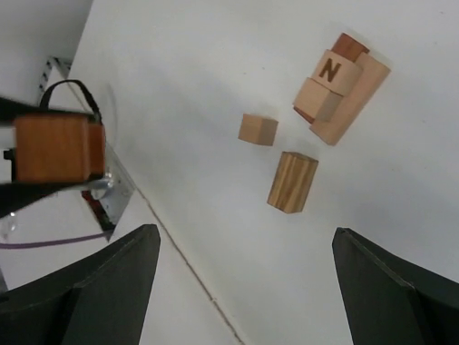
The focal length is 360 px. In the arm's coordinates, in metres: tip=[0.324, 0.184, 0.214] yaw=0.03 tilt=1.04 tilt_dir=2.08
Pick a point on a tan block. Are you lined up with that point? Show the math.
Tan block: at (336, 73)
Spot straight below the gripper: (397, 210)
Offset right in the image ≈ -0.037 m
Offset up in the image ≈ 0.123 m
Image right, in the arm's axes = (cos(yaw), sin(yaw)) = (cos(0.03), sin(0.03)) = (1.000, 0.030)
Image up, in the arm's axes = (-sin(yaw), cos(yaw)) = (-0.030, 1.000)
Move = offset right × image right + offset up × image up = -0.037 × (1.000, 0.030) + 0.123 × (-0.030, 1.000) = (-0.041, 0.122) m
Goal = tip + move = (0.324, 0.184) + (-0.041, 0.122) = (0.283, 0.306) m
Length of the move = √((-0.041)² + 0.122²) = 0.129 m
Lined up (within 0.02 m)? 0.129 ≥ 0.02, so no
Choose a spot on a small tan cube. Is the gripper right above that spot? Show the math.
Small tan cube: at (258, 129)
Spot straight below the gripper: (397, 210)
Offset right in the image ≈ -0.138 m
Offset up in the image ≈ 0.086 m
Image right, in the arm's axes = (cos(yaw), sin(yaw)) = (cos(0.03), sin(0.03)) = (1.000, 0.030)
Image up, in the arm's axes = (-sin(yaw), cos(yaw)) = (-0.030, 1.000)
Move = offset right × image right + offset up × image up = -0.138 × (1.000, 0.030) + 0.086 × (-0.030, 1.000) = (-0.141, 0.082) m
Goal = tip + move = (0.324, 0.184) + (-0.141, 0.082) = (0.183, 0.266) m
Length of the move = √((-0.141)² + 0.082²) = 0.163 m
Lined up (within 0.02 m)? 0.163 ≥ 0.02, so no
